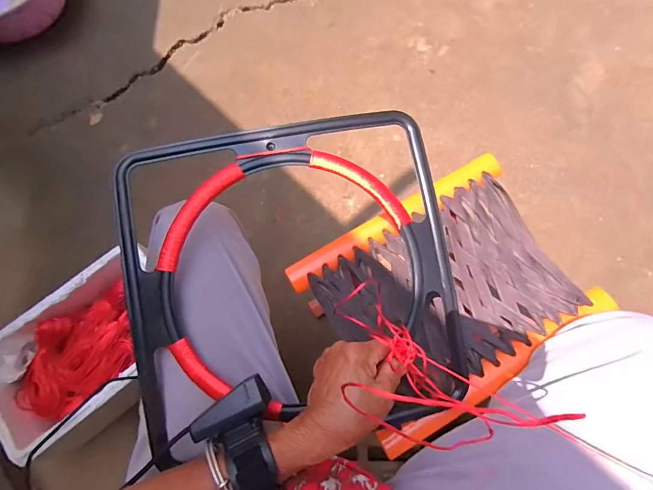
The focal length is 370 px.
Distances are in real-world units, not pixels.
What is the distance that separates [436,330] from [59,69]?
1226mm

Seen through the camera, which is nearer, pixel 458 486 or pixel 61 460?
pixel 458 486

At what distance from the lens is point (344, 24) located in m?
0.979

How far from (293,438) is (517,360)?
0.276m

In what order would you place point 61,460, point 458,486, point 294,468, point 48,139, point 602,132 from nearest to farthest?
point 294,468
point 458,486
point 61,460
point 602,132
point 48,139

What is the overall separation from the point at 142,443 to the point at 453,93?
943mm

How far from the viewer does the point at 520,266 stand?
47.5 centimetres

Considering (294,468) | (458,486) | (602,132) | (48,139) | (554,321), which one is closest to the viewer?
(294,468)

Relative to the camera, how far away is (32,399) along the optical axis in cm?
67.9

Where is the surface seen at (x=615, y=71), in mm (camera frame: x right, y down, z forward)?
(723, -432, 922)

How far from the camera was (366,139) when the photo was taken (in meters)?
0.884

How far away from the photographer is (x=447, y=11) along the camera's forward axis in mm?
1002

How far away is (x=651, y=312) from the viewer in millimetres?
754

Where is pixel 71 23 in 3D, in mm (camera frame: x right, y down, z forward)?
(-708, -615, 1028)

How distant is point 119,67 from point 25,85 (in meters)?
0.243

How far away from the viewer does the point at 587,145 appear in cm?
87.6

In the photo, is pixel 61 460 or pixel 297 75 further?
pixel 297 75

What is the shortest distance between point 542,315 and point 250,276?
13.90 inches

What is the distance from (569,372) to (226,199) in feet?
2.256

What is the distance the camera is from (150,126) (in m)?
0.976

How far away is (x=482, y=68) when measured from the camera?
3.083 ft

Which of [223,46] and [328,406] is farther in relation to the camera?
[223,46]

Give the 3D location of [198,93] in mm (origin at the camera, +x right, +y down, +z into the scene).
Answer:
(-330, -393, 957)
